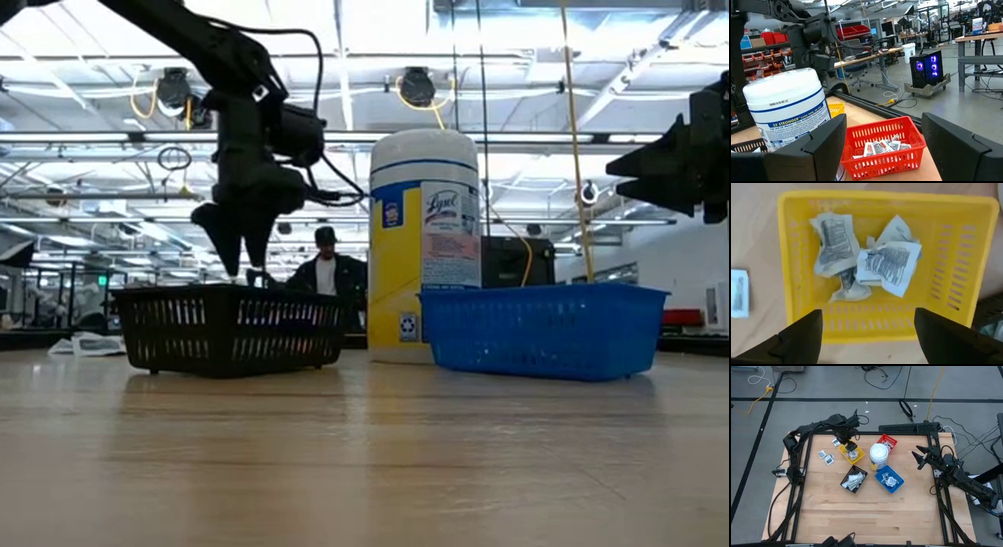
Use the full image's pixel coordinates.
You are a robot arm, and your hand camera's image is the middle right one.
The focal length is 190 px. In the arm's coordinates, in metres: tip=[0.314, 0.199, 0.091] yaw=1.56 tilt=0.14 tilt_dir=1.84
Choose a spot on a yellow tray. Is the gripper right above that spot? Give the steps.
Yellow tray: pixel (966, 250)
Going straight down, the gripper lands at: (850, 277)
Offset right in the picture ~ 0.094 m
Offset up in the picture ~ 0.027 m
Picture right, in the arm's axes = (cos(yaw), sin(yaw)) = (cos(1.56), sin(1.56)) = (0.011, 1.000)
Picture up, in the arm's axes = (-sin(yaw), cos(yaw)) = (-1.000, 0.011)
Move = offset right * picture right + offset up * picture up = 0.094 * (0.011, 1.000) + 0.027 * (-1.000, 0.011) = (-0.026, 0.094) m
Target = tip + move = (0.314, 0.199) + (-0.026, 0.094) = (0.288, 0.293) m
Distance to move = sqrt((-0.026)**2 + 0.094**2) = 0.098 m
Lined up (within 0.02 m)? 0.098 >= 0.02, so no
